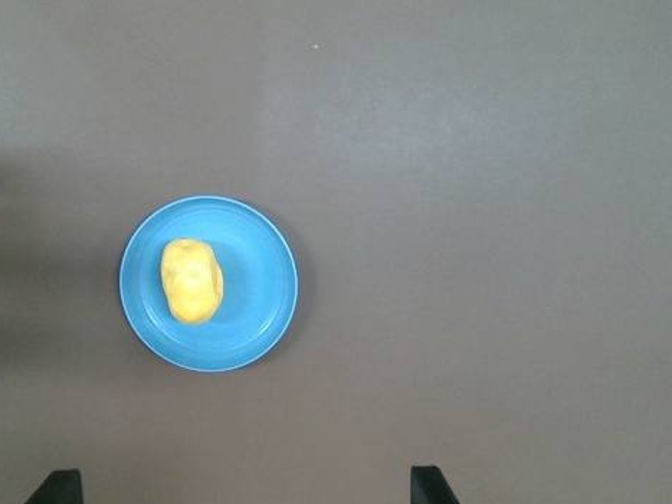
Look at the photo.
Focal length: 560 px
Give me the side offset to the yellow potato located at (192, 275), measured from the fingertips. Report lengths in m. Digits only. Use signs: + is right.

-0.081

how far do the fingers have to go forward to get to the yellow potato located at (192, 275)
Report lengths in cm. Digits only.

42.1

